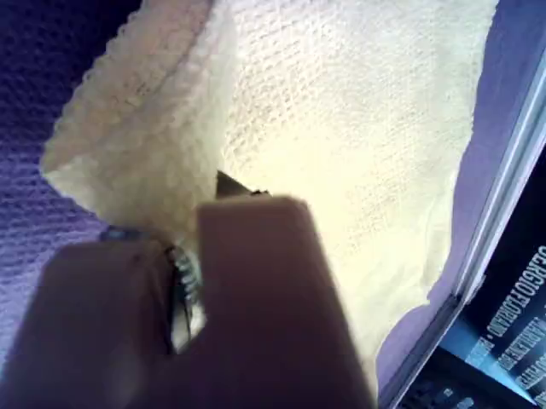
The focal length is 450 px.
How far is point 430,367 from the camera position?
3.162 ft

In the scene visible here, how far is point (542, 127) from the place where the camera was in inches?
14.13

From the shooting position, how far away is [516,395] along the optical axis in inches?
36.19

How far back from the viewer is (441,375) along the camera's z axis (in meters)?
0.958

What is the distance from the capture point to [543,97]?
332 mm

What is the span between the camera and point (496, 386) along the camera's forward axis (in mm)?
931
